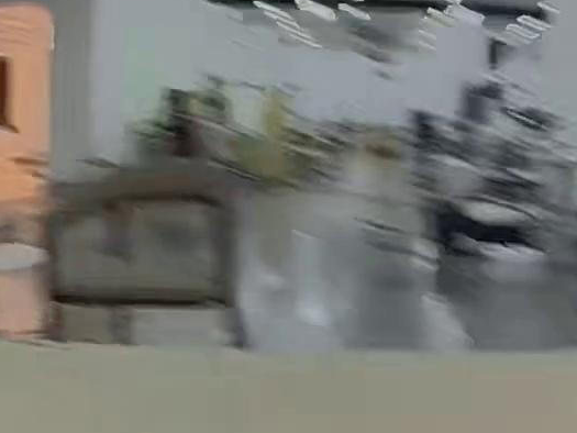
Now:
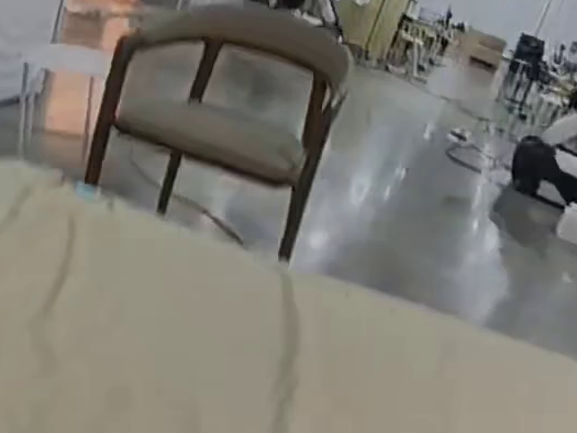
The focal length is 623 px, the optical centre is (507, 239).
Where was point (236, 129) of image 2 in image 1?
[162, 271]
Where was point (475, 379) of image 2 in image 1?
[385, 384]
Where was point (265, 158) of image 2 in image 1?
[187, 285]
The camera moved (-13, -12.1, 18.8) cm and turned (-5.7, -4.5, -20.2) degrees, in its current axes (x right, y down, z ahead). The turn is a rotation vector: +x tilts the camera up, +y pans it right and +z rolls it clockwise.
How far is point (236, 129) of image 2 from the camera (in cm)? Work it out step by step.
In image 1: (162, 271)
Lens distortion: too large to triangulate
Depth ≈ 152.2 cm
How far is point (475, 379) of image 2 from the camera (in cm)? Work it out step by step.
In image 1: (385, 384)
Lens distortion: small
With the camera's turn undone = (385, 384) rotated by (5.7, 4.5, 20.2) degrees = (405, 279)
Parallax in y = 279 - 379 = -100 px
Pixels from centre = 279 - 239 = 40 px
Depth = (focal length × move down - pixels from centre × move ahead) / parallax = (623 × (-12.1) - 40 × 18.8) / (-100) = (-7538.3 - 752) / (-100) = -8290.3 / (-100) = 82.9 cm
